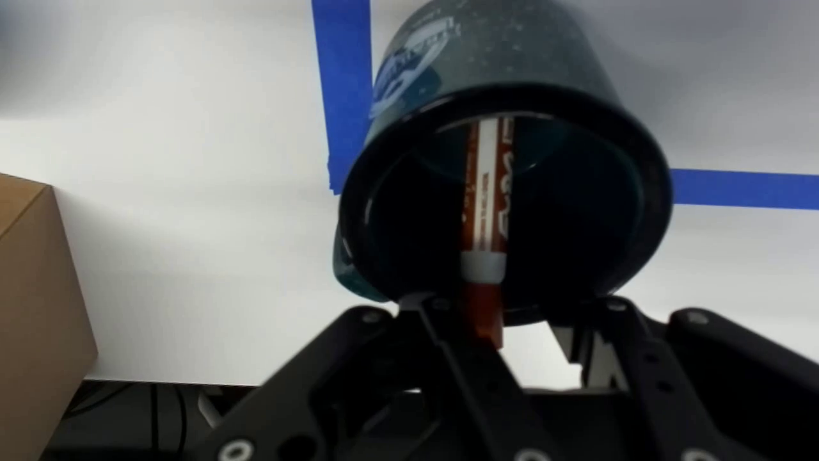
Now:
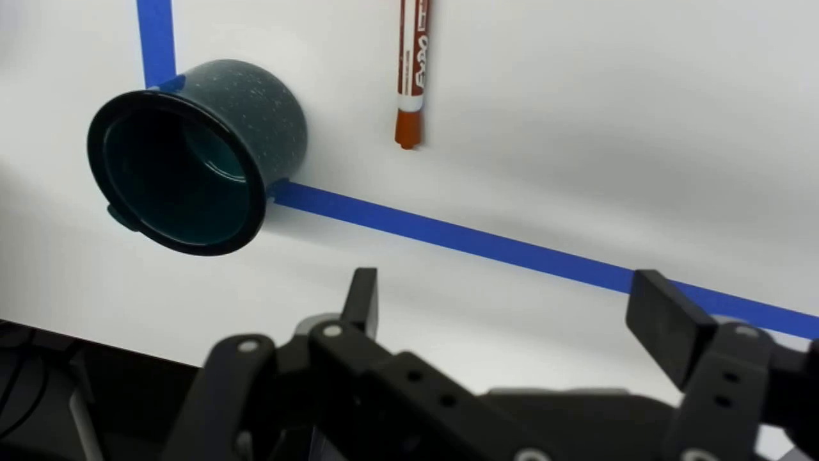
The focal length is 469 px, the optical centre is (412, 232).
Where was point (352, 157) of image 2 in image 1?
[659, 111]
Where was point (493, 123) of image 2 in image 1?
out of view
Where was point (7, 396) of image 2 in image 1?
[157, 433]
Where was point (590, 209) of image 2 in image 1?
out of view
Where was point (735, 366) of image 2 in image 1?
on the gripper
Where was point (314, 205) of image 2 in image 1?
hidden
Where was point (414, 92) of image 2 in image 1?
out of view
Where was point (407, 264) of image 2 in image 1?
[701, 242]
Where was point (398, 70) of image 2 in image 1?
out of view
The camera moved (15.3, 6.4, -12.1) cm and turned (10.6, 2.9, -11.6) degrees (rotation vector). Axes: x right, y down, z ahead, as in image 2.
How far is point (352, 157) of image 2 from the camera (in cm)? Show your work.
In image 1: (659, 111)
Lens distortion: small
With the camera's turn undone = (659, 111) rotated by (-10.6, -2.9, 11.6) degrees = (635, 249)
Parallax in x = 635 − 352 = 283 px
Pixels from centre = 635 − 412 = 223 px
Depth = (focal length × move right − pixels from centre × move ahead) / parallax = (469 × 15.3 − 223 × (-12.1)) / 283 = (7175.7 − (-2698.3)) / 283 = 9874 / 283 = 34.9 cm
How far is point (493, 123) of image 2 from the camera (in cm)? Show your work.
In image 1: out of view, so can't triangulate
Depth by eye ≈ 31.8 cm
